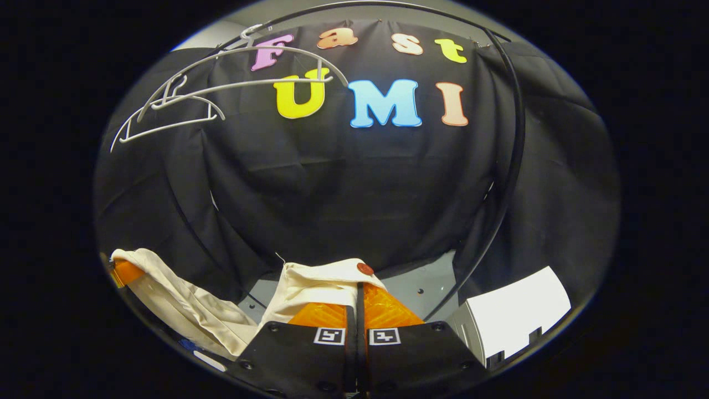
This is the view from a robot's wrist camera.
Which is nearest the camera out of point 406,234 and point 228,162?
Point 228,162 is nearer.
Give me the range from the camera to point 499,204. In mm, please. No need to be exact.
Point 499,204 sits about 759 mm away.
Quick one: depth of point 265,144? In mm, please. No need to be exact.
That's 733 mm.
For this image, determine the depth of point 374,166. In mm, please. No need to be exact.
I'd estimate 829 mm.
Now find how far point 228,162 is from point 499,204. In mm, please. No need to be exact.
Around 1519 mm.
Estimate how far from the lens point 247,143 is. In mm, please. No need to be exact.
716 mm.
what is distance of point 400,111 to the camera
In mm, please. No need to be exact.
It's 710 mm away.
